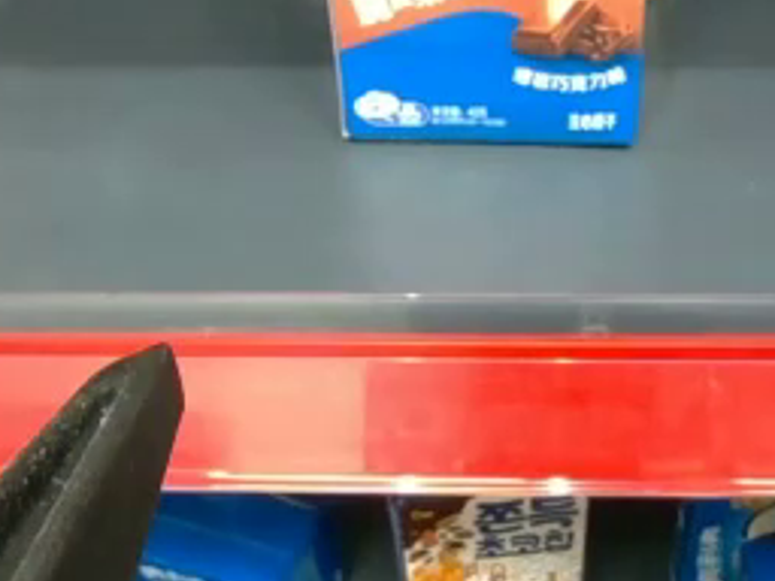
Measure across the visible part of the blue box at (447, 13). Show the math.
Physical size: about 8.1 cm
Endpoints: (331, 13), (646, 13)
Size in pixels = 646 - 331 = 315 px
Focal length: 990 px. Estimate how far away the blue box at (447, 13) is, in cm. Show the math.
Depth = focal length * physical size / size in pixels = 990 * 8.1 / 315 = 25.5 cm
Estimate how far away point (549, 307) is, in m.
0.23
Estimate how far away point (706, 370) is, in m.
0.23
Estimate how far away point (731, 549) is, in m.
0.56
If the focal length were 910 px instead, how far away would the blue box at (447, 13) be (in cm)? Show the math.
Depth = focal length * physical size / size in pixels = 910 * 8.1 / 315 = 23.4 cm
